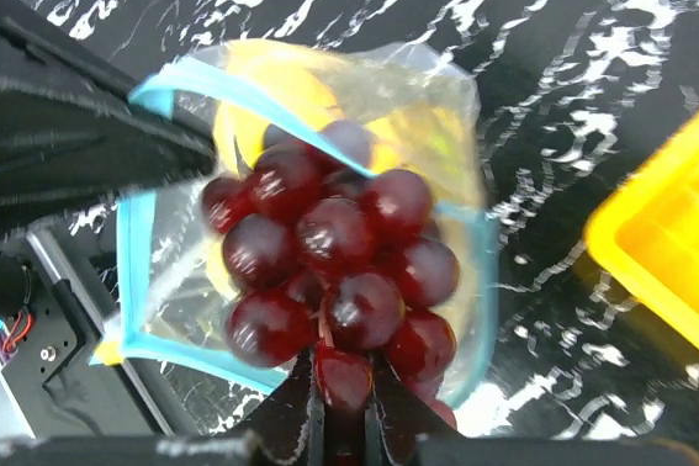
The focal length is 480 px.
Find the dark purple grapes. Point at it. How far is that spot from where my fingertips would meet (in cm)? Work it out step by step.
Where the fingertips would meet: at (345, 350), depth ≈ 14.9 cm
Dark purple grapes: at (328, 258), depth ≈ 11.8 cm
Ahead = object depth - fingertip depth = 11.8 - 14.9 = -3.1 cm
Right of the fingertips ≈ -0.4 cm
Down from the fingertips ≈ -2.7 cm
Straight-line distance = √(ahead² + right² + down²) = √((-3.1)² + (-0.4)² + (-2.7)²) = 4.1 cm
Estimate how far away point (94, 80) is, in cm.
13.2
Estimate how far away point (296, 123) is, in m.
0.127
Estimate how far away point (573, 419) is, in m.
0.313
